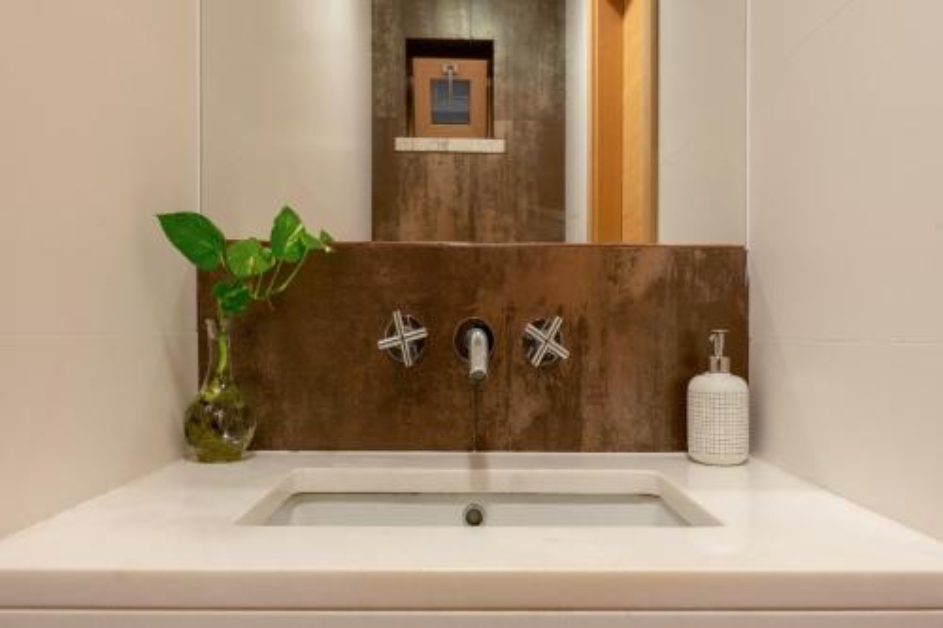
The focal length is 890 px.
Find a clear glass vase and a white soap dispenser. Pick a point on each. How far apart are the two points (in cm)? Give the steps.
Clear glass vase: at (219, 404), depth ≈ 110.4 cm
White soap dispenser: at (719, 412), depth ≈ 109.9 cm
Gap in the image plane ≈ 61.8 cm
Depth gap = 110.4 − 109.9 = 0.5 cm
Distance = √(gap in the image plane² + depth gap²) = √(61.8² + 0.5²) = 61.8 cm
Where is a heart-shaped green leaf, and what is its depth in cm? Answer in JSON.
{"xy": [195, 238], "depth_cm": 107.3}
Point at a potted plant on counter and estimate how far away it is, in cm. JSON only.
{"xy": [234, 298], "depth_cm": 109.4}
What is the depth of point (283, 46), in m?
1.27
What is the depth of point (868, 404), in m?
0.92
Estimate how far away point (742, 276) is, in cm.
119.3
